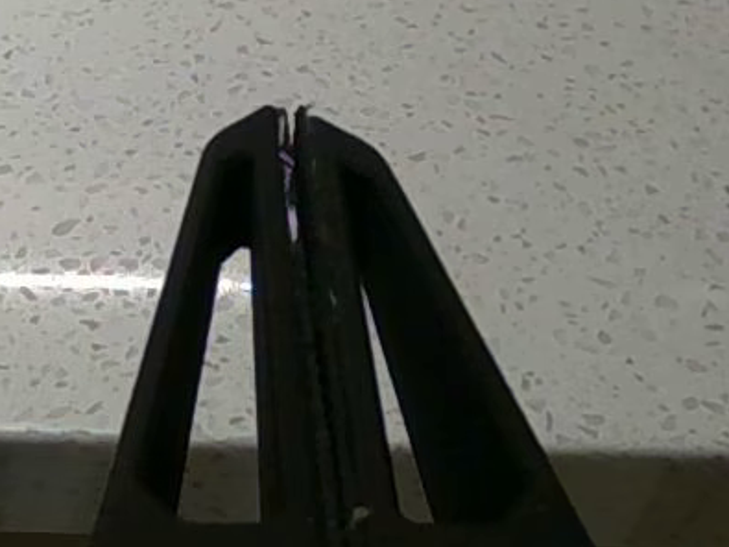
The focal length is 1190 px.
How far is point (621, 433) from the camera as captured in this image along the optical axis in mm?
235

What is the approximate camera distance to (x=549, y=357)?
0.807 feet

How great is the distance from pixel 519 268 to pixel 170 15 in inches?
5.06

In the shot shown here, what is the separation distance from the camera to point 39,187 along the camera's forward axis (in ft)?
0.891

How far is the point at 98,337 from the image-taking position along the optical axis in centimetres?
24.0

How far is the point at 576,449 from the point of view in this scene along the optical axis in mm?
233

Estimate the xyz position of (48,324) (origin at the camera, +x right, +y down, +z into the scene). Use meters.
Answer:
(-0.066, 0.011, 0.241)

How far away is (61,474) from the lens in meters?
0.232

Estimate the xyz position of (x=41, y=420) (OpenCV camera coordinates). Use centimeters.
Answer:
(-6.3, 2.8, 22.5)

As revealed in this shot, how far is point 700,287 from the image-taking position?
26.2cm

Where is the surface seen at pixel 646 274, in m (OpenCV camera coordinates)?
(0.059, 0.000, 0.263)

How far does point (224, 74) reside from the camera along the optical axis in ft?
1.005

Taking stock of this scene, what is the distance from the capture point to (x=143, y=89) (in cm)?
30.1

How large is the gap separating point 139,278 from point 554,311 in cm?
8.7
